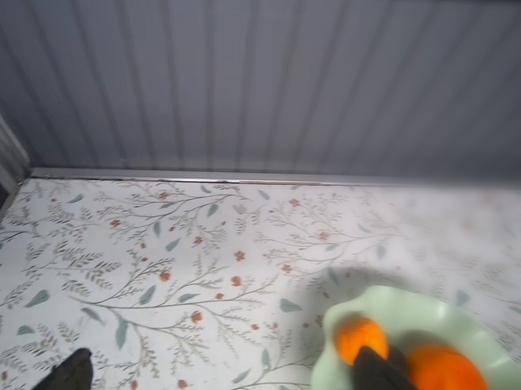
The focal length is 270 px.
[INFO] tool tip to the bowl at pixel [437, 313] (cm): 35
